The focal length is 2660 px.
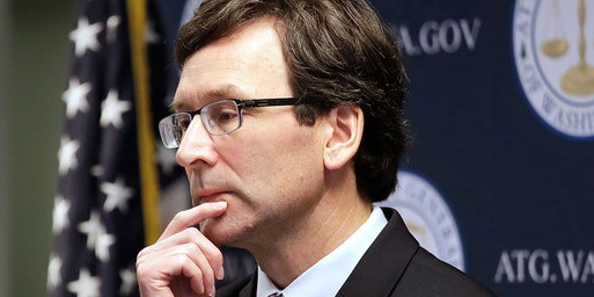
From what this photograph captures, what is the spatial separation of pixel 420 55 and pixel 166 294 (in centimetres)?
234

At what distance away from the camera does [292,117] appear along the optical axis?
455cm

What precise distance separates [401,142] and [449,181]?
1739mm

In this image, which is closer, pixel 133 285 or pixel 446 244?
pixel 446 244

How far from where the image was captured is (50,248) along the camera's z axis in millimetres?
11327

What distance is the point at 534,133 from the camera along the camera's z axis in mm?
6325

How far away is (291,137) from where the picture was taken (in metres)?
4.55

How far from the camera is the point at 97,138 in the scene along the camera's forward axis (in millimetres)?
8316

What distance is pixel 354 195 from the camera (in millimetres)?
4828

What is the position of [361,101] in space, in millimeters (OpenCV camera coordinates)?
(115, -83, 4738)

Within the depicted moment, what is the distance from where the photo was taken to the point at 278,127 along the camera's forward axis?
454 cm

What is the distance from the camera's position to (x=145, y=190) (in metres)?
8.28

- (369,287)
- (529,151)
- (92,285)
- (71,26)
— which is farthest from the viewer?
(71,26)

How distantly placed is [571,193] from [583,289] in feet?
0.74

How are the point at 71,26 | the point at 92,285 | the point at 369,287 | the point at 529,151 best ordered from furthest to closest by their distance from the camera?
the point at 71,26 > the point at 92,285 > the point at 529,151 > the point at 369,287

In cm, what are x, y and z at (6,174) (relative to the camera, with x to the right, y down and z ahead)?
(-91, 8, 836)

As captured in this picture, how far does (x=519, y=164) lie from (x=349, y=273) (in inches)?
70.7

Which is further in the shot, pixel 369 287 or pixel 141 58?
pixel 141 58

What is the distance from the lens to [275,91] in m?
4.56

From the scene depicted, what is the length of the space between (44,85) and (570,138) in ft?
17.6

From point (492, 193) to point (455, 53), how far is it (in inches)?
16.9

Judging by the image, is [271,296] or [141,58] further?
[141,58]

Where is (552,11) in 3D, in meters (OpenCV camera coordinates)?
(0.60, -0.32, 6.24)
